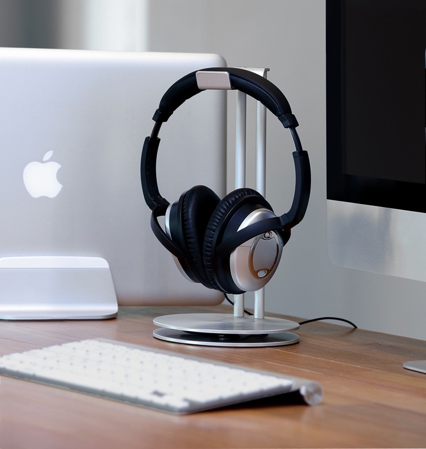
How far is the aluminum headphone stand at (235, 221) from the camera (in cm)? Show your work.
Edges: (226, 68), (235, 346)
Physical size ~ 25.3 cm
Size in the image = sqrt((235 - 226)**2 + (346 - 68)**2) = 278 px
Focal length ~ 1880 px
Distance from the camera = focal length * physical size / size in the image = 1880 * 25.3 / 278 = 171.1 cm
